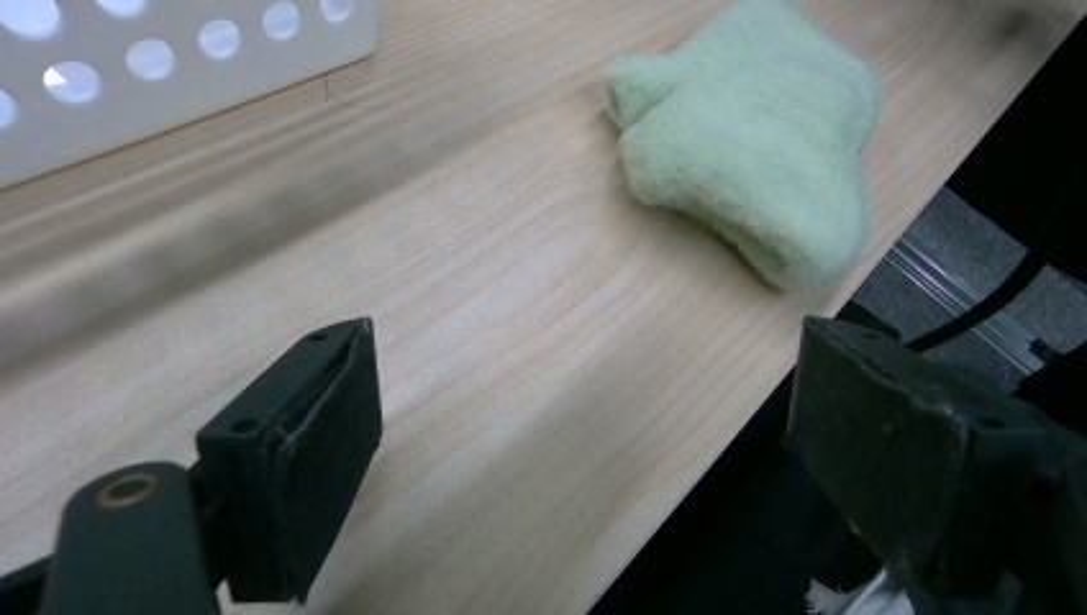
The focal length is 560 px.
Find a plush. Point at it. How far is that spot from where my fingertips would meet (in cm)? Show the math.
Where the fingertips would meet: pixel (591, 344), depth ≈ 11.4 cm
Plush: pixel (744, 108), depth ≈ 15.2 cm
Forward = object depth - fingertip depth = 15.2 - 11.4 = 3.8 cm
Right of the fingertips ≈ 4.5 cm
Down from the fingertips ≈ -6.2 cm
Total distance = √(forward² + right² + down²) = √(3.8² + 4.5² + (-6.2)²) = 8.6 cm
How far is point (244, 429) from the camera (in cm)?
6.2
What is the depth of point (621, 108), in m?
0.165
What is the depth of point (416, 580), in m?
0.103
